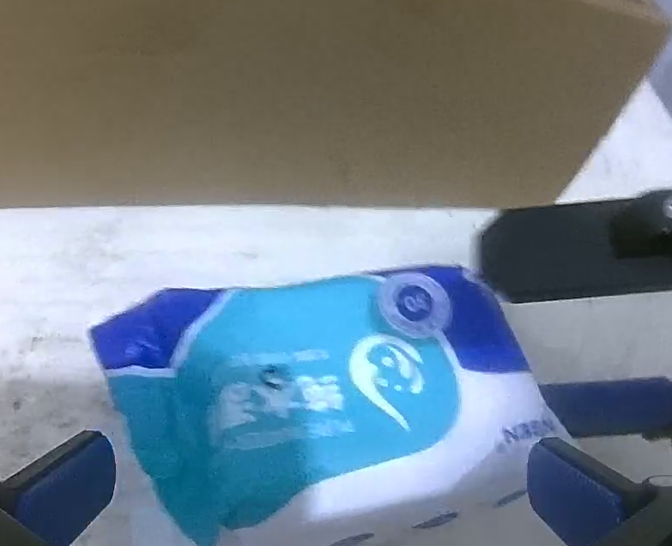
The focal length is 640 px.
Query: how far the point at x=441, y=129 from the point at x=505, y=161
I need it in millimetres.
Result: 37 millimetres
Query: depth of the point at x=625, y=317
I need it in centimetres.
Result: 27.0 centimetres
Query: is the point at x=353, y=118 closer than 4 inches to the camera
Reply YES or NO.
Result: NO
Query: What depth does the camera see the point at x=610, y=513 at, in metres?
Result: 0.094 metres
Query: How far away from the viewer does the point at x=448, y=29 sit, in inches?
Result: 7.5 inches
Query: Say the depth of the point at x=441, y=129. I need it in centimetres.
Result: 23.0 centimetres
